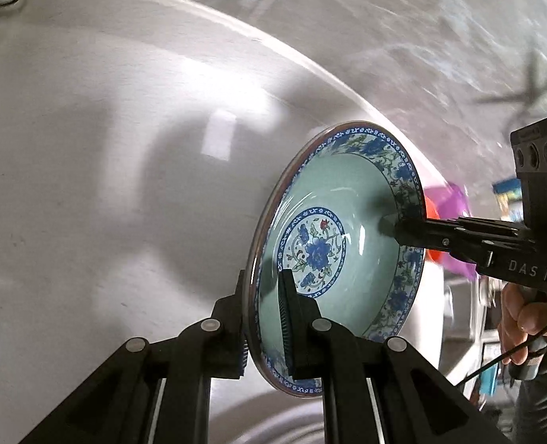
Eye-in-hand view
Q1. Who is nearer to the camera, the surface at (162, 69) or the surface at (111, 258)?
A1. The surface at (111, 258).

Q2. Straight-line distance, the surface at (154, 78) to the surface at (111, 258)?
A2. 15.8 centimeters.

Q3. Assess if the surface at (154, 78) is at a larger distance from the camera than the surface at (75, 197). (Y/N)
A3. Y.

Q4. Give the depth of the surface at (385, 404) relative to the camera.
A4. 5.1 centimeters.

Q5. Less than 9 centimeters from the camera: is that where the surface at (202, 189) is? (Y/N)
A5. N.

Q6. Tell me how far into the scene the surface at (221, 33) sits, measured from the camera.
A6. 18.0 centimeters.

